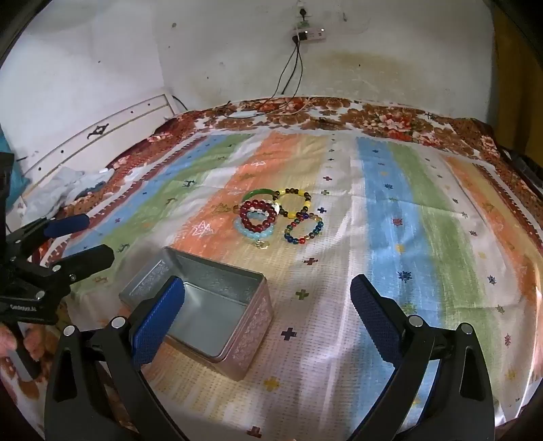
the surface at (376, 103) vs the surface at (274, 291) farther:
surface at (376, 103)
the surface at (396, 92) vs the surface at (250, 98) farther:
surface at (250, 98)
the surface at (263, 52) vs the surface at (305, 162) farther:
surface at (263, 52)
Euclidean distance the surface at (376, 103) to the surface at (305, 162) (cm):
71.0
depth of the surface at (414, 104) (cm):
76.7
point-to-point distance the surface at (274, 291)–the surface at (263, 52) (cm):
116.4
